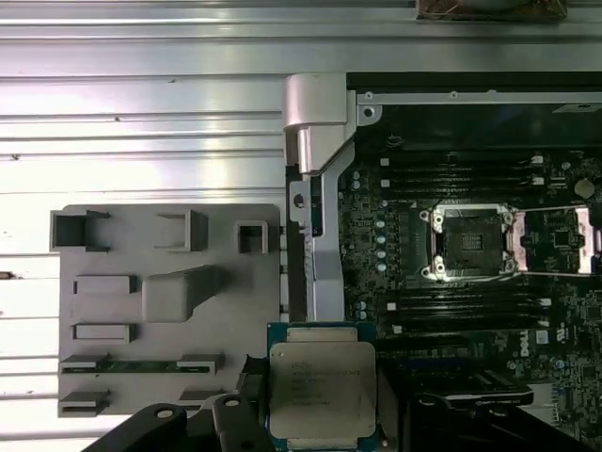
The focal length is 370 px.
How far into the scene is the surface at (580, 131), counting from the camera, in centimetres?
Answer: Looks like 31.7 centimetres.
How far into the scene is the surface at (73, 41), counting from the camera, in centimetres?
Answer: Looks like 38.0 centimetres.
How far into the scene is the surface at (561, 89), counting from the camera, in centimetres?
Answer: Looks like 21.8 centimetres.
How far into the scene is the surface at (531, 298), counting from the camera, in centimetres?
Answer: Looks like 36.1 centimetres.
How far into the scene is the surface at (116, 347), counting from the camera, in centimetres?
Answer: Looks like 36.6 centimetres.
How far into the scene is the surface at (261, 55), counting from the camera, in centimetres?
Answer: Looks like 38.4 centimetres.
